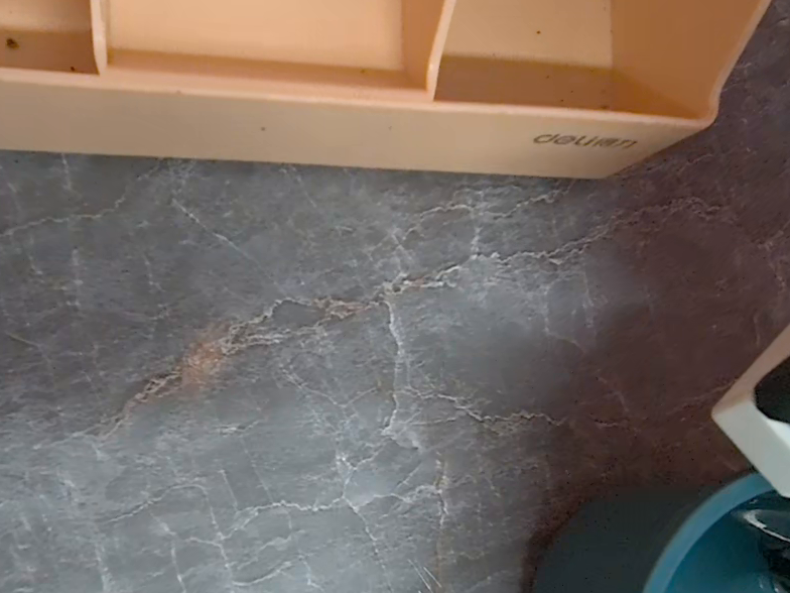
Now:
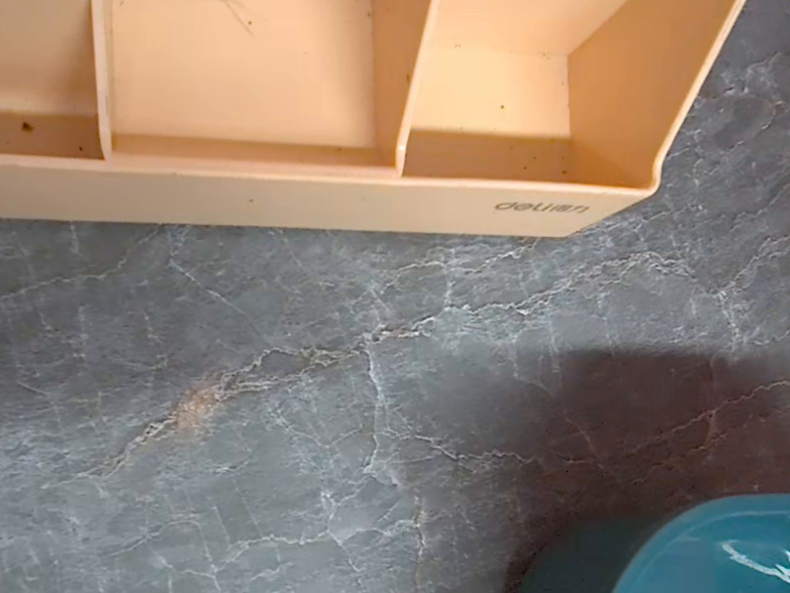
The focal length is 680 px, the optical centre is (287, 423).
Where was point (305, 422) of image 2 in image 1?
[320, 379]
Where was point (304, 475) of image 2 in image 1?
[318, 436]
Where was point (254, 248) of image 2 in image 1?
[265, 187]
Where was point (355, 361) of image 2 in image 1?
[373, 313]
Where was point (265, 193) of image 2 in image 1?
[280, 119]
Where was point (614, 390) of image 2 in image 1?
[650, 348]
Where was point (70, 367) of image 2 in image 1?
[63, 316]
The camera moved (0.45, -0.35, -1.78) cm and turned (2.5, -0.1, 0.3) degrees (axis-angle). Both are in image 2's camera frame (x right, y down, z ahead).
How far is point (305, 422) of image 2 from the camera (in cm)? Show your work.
Match in image 1: (320, 379)
Lens distortion: small
Corrected for the turn = (320, 379) rotated by (-2.5, 0.1, -0.3) degrees = (321, 409)
Disparity in x = 321 - 305 = 16 px
Pixels from centre = 321 - 287 = 34 px
Depth = (focal length * move right - pixels from centre * move ahead) / disparity = (680 * 0.45 - 34 * (-1.78)) / 16 = (306 - (-60.52)) / 16 = 366.52 / 16 = 22.9 cm
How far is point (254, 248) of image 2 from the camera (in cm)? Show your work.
Match in image 1: (265, 187)
Lens distortion: small, but non-square pixels can throw off triangulation
Depth by eye ≈ 22.9 cm
